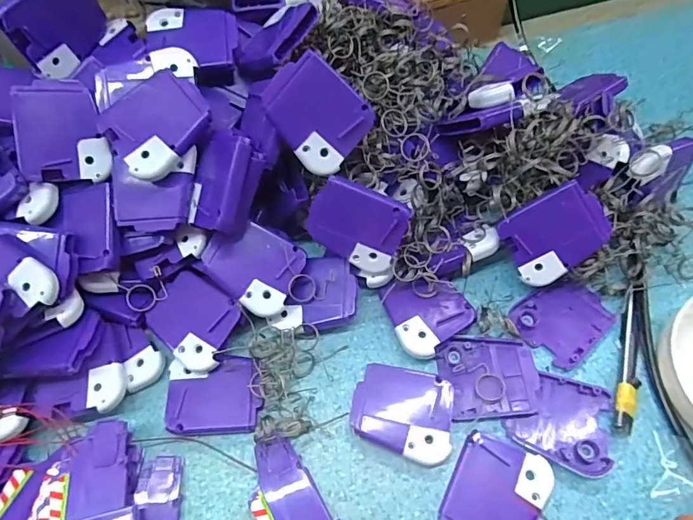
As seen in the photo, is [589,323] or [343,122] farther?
[589,323]

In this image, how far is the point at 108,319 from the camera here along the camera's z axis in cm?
32.1

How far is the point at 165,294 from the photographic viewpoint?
321mm

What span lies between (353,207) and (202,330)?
12.7 centimetres

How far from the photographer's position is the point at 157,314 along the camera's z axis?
12.49 inches

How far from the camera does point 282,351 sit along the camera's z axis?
307 millimetres

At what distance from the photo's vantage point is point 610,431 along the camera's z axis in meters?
0.286

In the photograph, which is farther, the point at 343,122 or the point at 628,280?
the point at 628,280

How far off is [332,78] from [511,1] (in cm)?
24.9

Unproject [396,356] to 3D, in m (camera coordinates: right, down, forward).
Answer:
(0.034, 0.065, 0.318)

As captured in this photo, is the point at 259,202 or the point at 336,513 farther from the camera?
the point at 259,202

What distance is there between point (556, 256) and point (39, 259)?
0.324m

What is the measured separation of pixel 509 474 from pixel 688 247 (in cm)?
20.1

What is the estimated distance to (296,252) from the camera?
31.8 centimetres

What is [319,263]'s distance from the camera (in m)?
0.323

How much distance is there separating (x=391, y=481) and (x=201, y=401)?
0.423 ft

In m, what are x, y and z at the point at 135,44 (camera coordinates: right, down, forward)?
(-0.143, -0.146, 0.318)

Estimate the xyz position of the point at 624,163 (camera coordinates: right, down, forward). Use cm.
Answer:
(18.3, -6.4, 31.1)

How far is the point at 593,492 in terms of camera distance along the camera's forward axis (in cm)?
27.4

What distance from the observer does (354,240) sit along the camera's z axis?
307 mm

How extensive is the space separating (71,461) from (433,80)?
0.326 m
